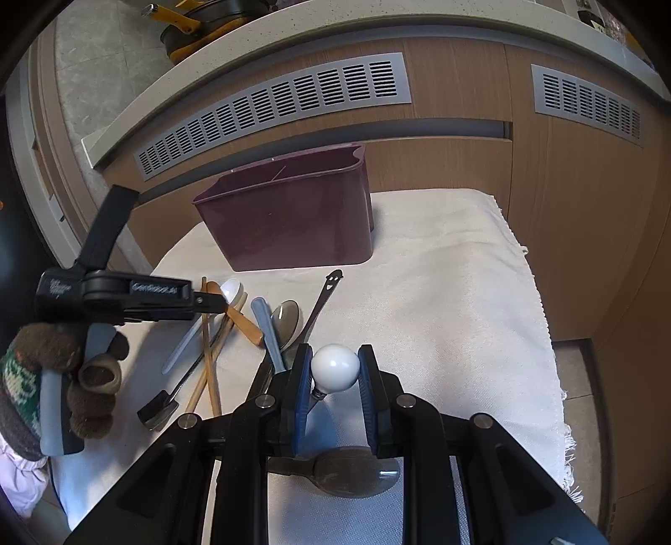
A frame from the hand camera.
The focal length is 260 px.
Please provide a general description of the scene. A pale cloth with a fringed edge covers a surface in a kitchen, with wood-toned cabinets and vented panels behind it. An assortment of utensils lies in a loose pile in front of a purple container. A gloved hand holds a black gripping device at the left, and a black gripper extends in from the bottom of the view.
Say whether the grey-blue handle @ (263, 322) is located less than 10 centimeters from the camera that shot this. nope
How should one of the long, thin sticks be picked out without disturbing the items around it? Grip one end and lift gently.
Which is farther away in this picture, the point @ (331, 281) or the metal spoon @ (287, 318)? The point @ (331, 281) is further.
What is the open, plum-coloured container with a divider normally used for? It is normally used for holding and sorting small items such as utensils.
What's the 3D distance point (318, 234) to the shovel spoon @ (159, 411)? Around 23.0 centimeters, point to point.
